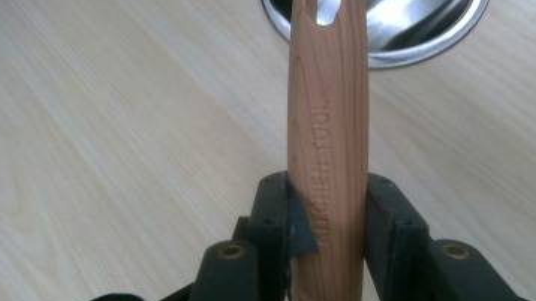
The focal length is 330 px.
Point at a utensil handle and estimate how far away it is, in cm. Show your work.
Position in the image: (325, 192)
Opposite edges: (288, 171), (367, 171)
Span in pixels = 367 - 288 = 79 px
Physical span: about 2.2 cm
Depth = focal length * physical span / span in pixels = 330 * 2.2 / 79 = 9.2 cm
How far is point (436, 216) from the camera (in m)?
0.166
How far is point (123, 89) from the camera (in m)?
0.205
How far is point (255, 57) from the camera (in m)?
0.203
